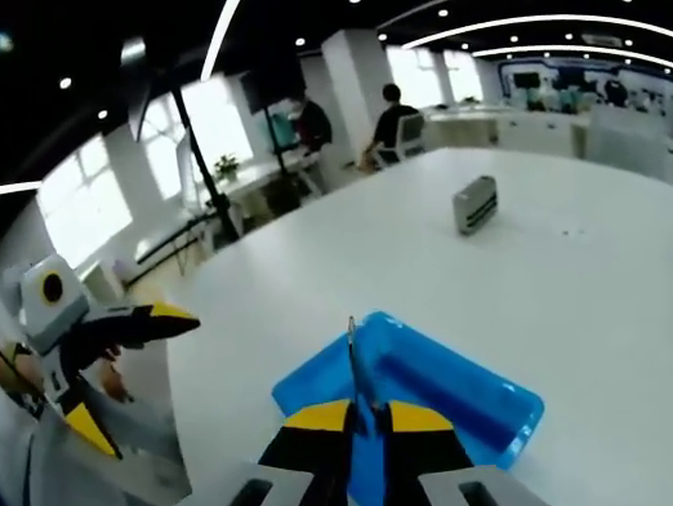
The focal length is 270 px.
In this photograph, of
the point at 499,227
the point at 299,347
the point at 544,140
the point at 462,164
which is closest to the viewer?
the point at 299,347

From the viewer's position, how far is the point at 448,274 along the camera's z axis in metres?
0.340

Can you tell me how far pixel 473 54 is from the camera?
4.528 m

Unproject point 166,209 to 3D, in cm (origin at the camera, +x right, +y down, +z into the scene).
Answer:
(-249.6, -65.6, 342.7)

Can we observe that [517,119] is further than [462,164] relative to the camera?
Yes

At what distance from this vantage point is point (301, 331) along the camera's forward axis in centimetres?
33.5

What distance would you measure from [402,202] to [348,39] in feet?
12.360

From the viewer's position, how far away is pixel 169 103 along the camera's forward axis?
9.940 ft

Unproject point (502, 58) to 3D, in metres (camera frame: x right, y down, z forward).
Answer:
(3.598, -4.589, 4.229)

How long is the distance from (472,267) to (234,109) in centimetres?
429.7

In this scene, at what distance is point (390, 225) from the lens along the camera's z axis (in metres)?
0.525

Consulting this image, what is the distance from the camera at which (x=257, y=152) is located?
12.903ft

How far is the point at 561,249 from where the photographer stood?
295mm

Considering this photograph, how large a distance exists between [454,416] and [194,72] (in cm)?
460.2

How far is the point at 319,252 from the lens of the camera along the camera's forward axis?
512 millimetres

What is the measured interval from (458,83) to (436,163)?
564.8cm
